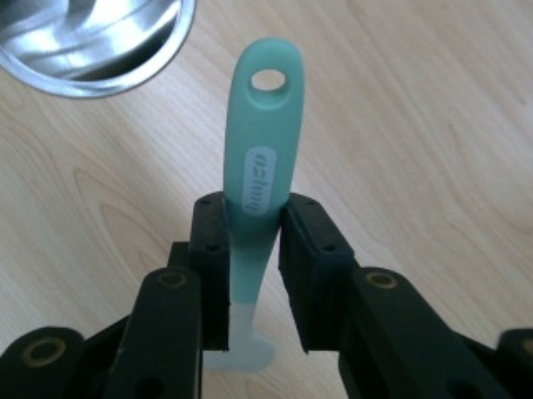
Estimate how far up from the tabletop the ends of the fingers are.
12.7 cm
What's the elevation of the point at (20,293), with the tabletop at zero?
0.0 cm
